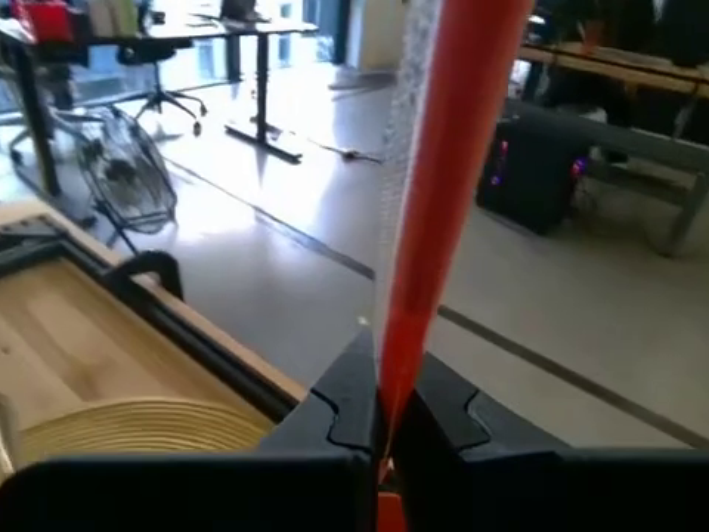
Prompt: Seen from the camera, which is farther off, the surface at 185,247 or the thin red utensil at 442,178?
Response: surface at 185,247

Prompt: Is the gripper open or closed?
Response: Closed or nearly closed.

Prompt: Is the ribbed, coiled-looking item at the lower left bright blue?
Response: No, the ribbed item at the lower left is a golden yellow-brown colour.

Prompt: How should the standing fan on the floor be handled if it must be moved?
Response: It should be switched off and lifted by its stand or frame, keeping fingers clear of the blades.

